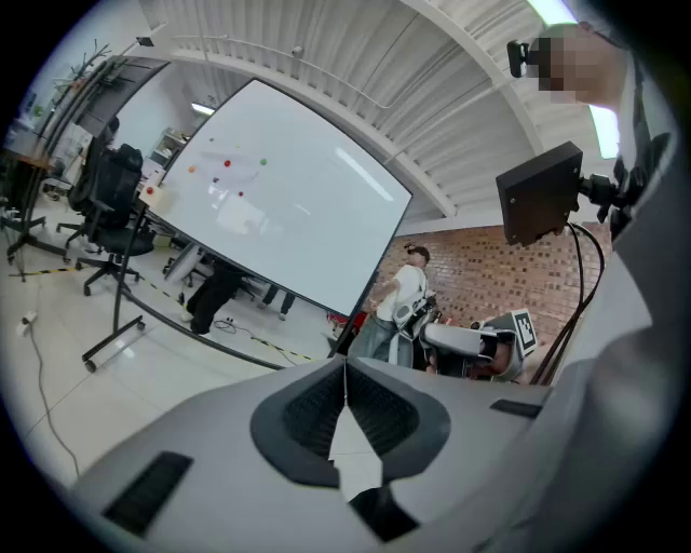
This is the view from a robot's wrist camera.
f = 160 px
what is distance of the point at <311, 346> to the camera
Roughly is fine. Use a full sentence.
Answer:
From the viewpoint of this photo, the point at <311, 346> is 76in away.
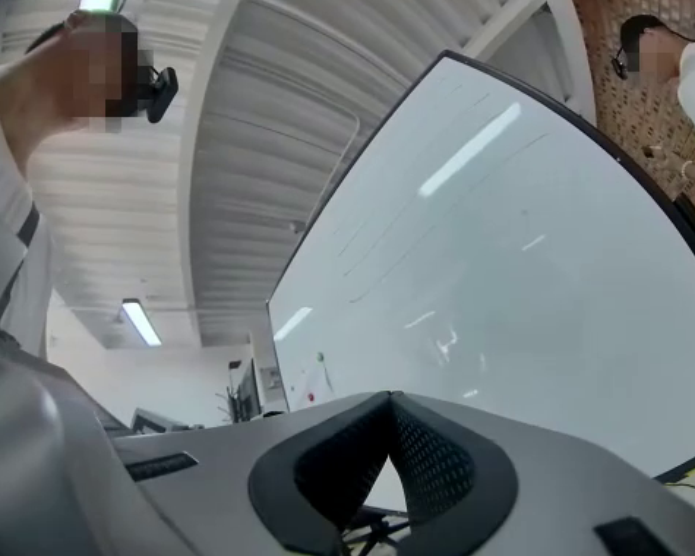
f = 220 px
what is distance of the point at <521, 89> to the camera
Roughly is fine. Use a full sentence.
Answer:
From the viewpoint of this photo, the point at <521, 89> is 10in away.
